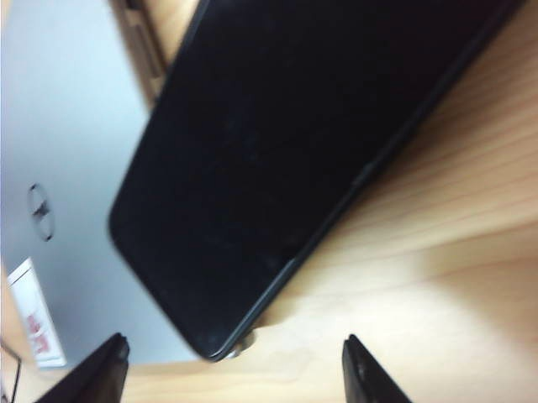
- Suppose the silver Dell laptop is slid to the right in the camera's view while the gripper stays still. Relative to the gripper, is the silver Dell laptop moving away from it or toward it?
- toward it
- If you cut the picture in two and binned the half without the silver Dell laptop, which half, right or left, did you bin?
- right
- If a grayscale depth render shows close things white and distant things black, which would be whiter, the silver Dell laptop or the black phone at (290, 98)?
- the black phone
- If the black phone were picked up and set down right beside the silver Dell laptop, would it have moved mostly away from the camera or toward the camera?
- away from the camera
